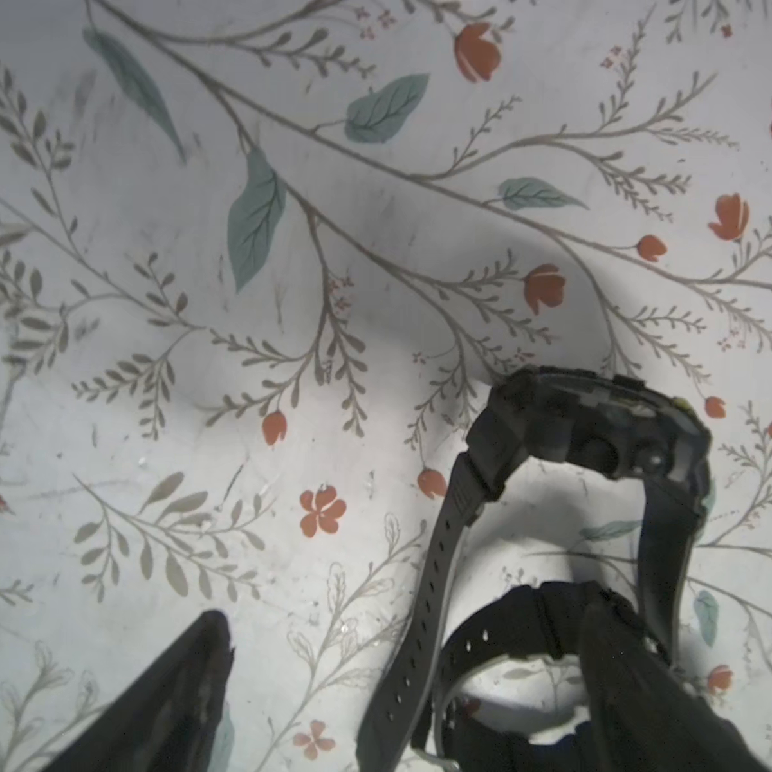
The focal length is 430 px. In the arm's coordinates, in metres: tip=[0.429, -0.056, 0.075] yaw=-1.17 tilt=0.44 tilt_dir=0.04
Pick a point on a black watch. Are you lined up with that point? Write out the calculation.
Black watch: pixel (592, 428)
Spot straight below the gripper: (373, 529)
Offset right in the image ≈ 0.049 m
Offset up in the image ≈ 0.040 m
Image right, in the arm's axes = (cos(yaw), sin(yaw)) = (cos(-1.17), sin(-1.17)) = (0.390, -0.921)
Image up, in the arm's axes = (-sin(yaw), cos(yaw)) = (0.921, 0.390)
Move = offset right × image right + offset up × image up = 0.049 × (0.390, -0.921) + 0.040 × (0.921, 0.390) = (0.056, -0.030) m
Goal = tip + move = (0.429, -0.056) + (0.056, -0.030) = (0.485, -0.086) m
Distance to move = √(0.056² + (-0.030)²) = 0.064 m
Lined up (within 0.02 m)? 0.064 ≥ 0.02, so no
